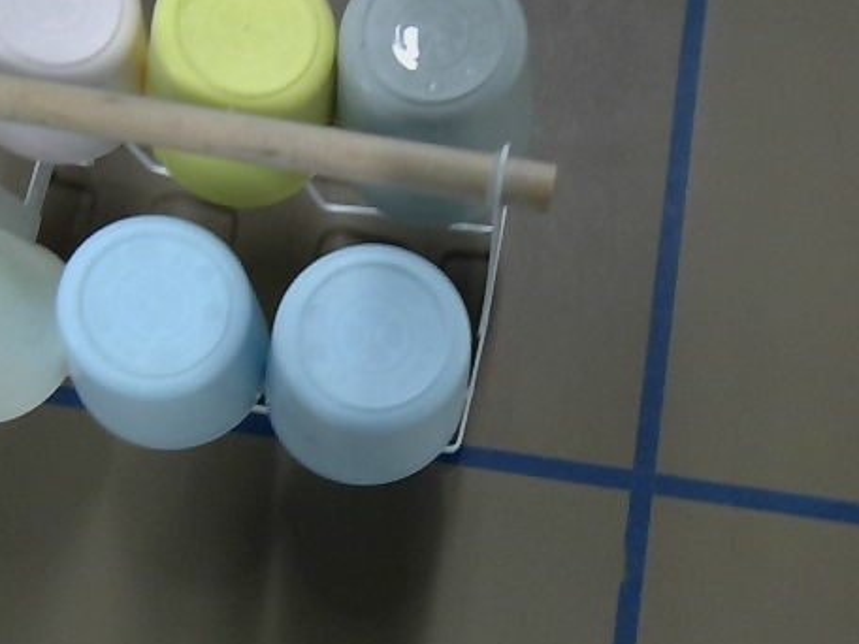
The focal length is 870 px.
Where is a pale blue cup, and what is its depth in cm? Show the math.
Position in the image: (161, 319)
Edge pixels: (66, 356), (259, 306)
Size in pixels = √((259 - 66)² + (356 - 306)²) = 199 px
Physical size ≈ 5.9 cm
Depth = focal length × physical size / size in pixels = 870 × 5.9 / 199 = 25.8 cm
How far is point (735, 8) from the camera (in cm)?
42.7
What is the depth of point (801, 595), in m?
0.38
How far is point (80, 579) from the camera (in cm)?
40.3
